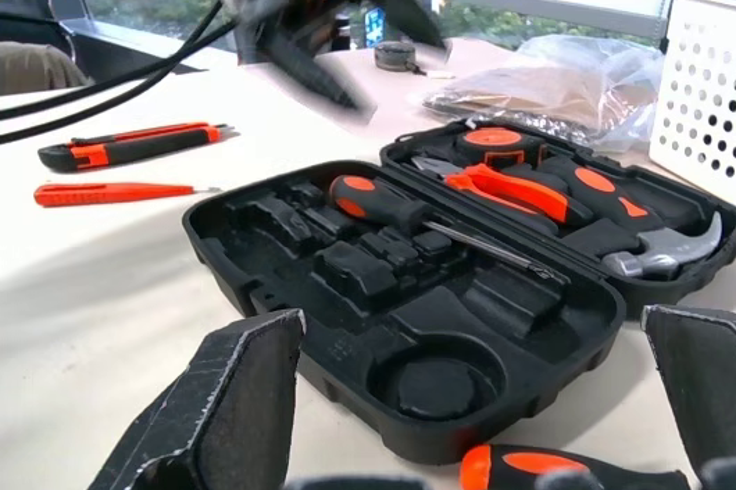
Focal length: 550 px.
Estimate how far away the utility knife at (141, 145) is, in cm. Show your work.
Actual size ≈ 17.0 cm
Opposite edges: (41, 160), (235, 132)
Size in the image = √((235 - 41)² + (160 - 132)²) = 196 px
Distance from the camera = focal length × actual size / size in the image = 550 × 17.0 / 196 = 47.7 cm
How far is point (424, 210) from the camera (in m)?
0.35
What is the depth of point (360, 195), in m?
0.35
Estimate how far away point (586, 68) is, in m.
0.58
